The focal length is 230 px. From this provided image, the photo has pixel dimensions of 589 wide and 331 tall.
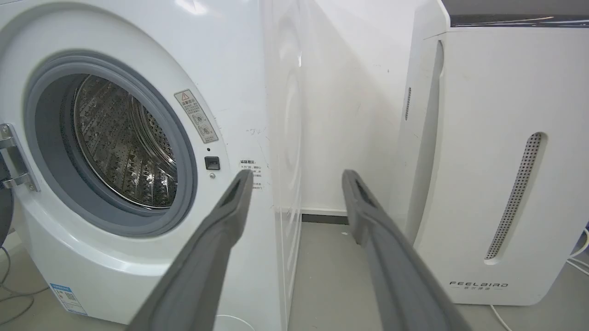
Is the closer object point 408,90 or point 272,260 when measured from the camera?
point 272,260

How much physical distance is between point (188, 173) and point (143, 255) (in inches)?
9.74

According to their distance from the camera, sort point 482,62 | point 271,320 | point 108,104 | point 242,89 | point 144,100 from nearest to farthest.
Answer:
point 242,89, point 144,100, point 482,62, point 271,320, point 108,104

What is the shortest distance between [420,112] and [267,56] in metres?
0.37

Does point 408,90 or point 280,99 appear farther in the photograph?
point 408,90

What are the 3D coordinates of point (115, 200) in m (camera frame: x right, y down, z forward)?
(-0.412, 0.083, 0.507)

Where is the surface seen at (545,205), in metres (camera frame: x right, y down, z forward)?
(0.530, 0.088, 0.456)

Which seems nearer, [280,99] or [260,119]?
[260,119]

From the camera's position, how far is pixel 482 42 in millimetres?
369

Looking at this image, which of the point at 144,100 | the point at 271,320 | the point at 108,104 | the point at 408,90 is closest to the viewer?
the point at 144,100

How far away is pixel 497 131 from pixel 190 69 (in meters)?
0.53

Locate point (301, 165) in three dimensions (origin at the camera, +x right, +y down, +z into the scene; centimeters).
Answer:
(2.4, 0.5, 84.3)

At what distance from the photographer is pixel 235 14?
0.837 ft

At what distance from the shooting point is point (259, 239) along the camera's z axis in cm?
37.6

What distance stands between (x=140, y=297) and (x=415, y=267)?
623 millimetres

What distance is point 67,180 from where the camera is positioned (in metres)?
0.44

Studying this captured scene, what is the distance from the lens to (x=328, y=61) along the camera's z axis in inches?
28.87

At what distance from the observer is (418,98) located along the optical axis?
1.616 feet

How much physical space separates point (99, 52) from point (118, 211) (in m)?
0.33

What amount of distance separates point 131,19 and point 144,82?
8.0 centimetres

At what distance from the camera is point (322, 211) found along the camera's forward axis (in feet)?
3.08

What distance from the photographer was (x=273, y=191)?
1.124ft

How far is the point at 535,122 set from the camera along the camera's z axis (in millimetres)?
398
